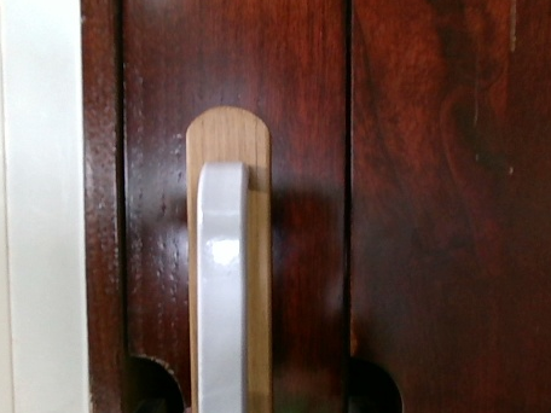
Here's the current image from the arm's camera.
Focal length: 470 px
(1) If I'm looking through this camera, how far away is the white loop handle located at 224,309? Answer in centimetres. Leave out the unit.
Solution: 13.7
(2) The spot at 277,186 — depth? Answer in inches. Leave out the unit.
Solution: 6.6
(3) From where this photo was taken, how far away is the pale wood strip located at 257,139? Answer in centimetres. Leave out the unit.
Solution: 16.5
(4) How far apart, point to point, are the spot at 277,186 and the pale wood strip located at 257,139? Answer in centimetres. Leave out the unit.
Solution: 1.8
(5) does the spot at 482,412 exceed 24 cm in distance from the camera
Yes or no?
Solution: No
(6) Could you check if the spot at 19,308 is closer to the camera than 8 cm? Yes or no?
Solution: No
